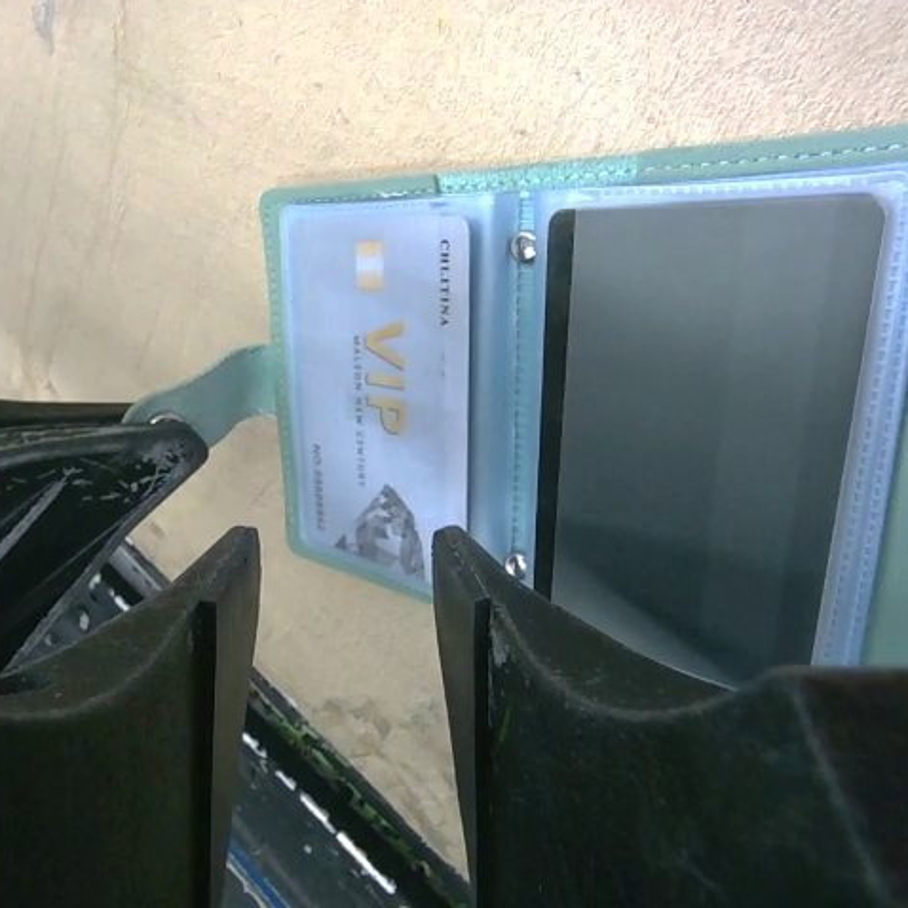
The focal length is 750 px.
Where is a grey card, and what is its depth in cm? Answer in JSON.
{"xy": [707, 323], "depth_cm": 12.8}
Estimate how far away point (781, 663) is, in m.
0.131
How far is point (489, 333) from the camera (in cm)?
15.7
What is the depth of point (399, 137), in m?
0.170
